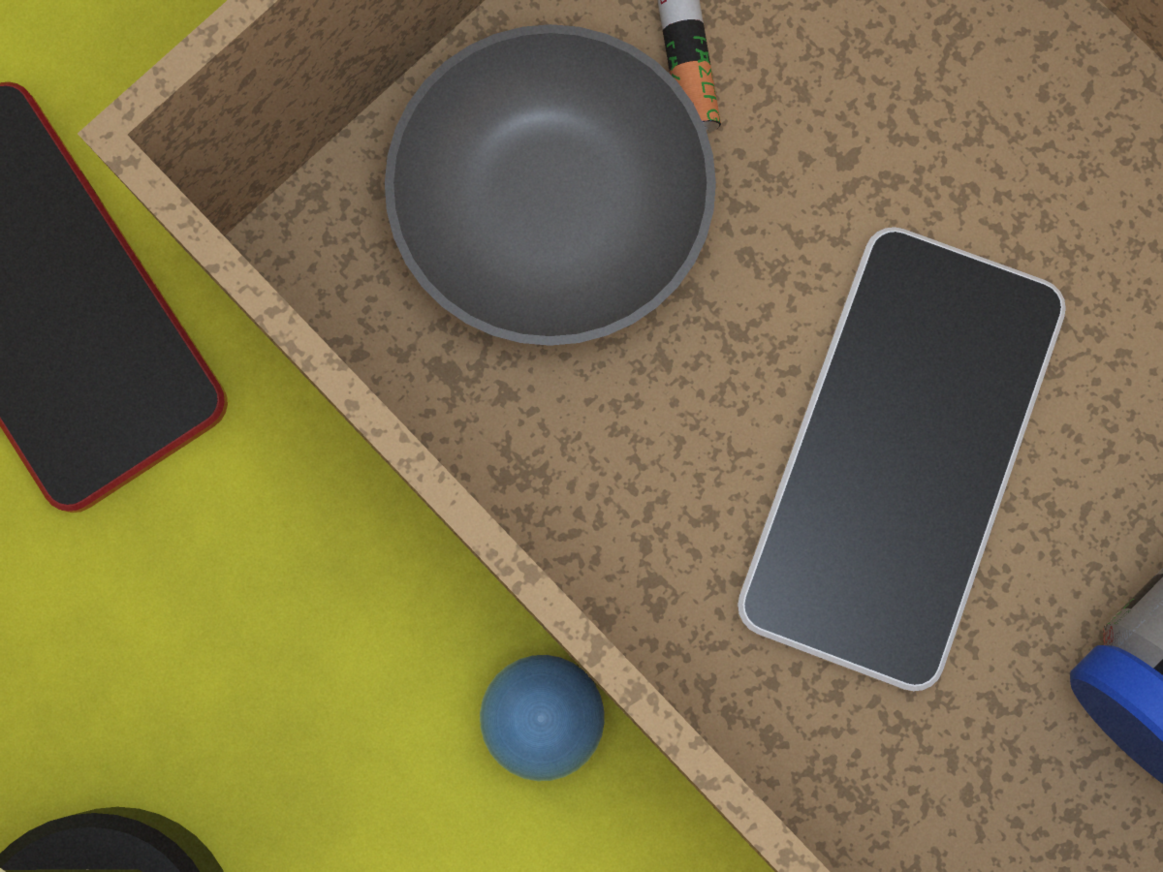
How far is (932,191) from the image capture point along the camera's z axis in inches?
23.20

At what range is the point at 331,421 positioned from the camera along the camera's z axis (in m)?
0.58

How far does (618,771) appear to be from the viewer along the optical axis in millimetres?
565

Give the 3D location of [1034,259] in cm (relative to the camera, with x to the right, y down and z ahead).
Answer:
(15.5, -6.0, 58.6)

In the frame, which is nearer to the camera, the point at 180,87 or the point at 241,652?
the point at 180,87

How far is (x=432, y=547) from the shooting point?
575 millimetres

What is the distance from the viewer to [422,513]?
22.71 inches

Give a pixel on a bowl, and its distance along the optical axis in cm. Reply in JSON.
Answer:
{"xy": [550, 184], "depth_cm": 58.6}

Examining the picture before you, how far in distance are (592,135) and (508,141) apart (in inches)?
1.14

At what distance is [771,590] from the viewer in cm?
56.2

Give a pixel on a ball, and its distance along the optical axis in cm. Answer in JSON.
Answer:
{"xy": [542, 718], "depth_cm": 52.8}

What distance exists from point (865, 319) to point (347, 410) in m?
0.20

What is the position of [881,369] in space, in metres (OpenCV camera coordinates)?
(0.100, -0.022, 0.572)

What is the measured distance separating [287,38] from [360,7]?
0.03 metres

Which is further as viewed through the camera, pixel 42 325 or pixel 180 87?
pixel 42 325

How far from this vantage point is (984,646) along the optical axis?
567mm

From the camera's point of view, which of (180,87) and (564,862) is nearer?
(180,87)

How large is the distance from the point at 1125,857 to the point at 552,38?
0.33m

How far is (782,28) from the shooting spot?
1.961 feet
